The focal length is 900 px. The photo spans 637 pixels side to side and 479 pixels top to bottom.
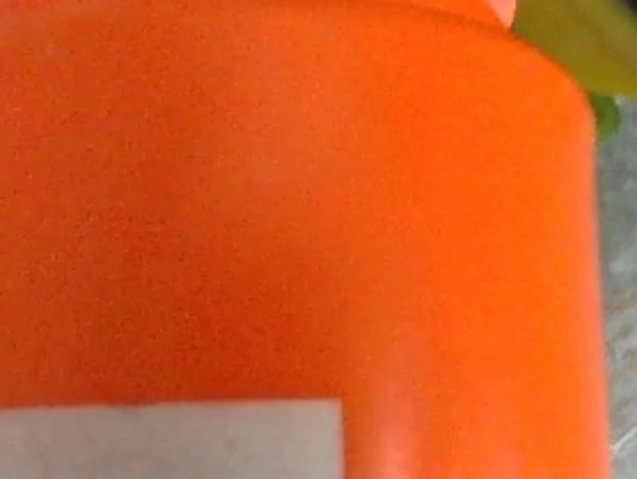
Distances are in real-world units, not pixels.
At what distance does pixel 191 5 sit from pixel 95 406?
2.6 centimetres

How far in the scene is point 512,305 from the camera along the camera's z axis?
0.060 m

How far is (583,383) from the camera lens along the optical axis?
6.4 centimetres

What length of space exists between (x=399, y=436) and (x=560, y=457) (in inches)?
0.52

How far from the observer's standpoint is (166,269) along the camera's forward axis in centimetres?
5.3

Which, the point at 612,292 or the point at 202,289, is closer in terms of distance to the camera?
the point at 202,289

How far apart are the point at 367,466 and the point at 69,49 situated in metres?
0.032

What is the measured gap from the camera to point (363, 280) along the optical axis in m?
0.055

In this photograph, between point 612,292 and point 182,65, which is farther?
point 612,292

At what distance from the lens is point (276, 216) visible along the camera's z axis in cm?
5.4

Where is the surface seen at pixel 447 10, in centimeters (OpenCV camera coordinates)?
(0.9, -1.7, 7.0)

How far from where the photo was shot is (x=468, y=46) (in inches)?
2.48

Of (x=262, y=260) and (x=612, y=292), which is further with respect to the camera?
(x=612, y=292)

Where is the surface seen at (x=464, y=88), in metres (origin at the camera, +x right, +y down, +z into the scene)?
(0.009, -0.010, 0.061)

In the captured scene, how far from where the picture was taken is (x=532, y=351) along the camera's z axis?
0.198 ft

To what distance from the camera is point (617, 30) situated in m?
0.116

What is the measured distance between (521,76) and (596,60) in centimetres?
6.4

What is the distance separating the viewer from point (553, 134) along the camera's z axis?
66mm

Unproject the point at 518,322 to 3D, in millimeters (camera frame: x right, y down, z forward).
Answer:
(13, 5, 60)
